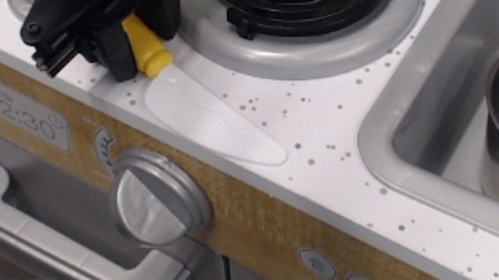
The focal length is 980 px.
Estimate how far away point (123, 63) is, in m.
0.451
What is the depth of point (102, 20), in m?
0.427
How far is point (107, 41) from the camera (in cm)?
43.1
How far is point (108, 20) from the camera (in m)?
0.428
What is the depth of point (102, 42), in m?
0.429
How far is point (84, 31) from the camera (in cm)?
42.7
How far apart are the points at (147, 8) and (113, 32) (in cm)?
4.7
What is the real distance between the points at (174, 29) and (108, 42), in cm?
5.3
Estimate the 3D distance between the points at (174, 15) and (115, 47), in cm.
4.3
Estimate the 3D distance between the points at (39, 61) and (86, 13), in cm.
2.9
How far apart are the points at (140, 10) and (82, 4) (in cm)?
7.0
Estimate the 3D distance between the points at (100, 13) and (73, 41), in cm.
1.8
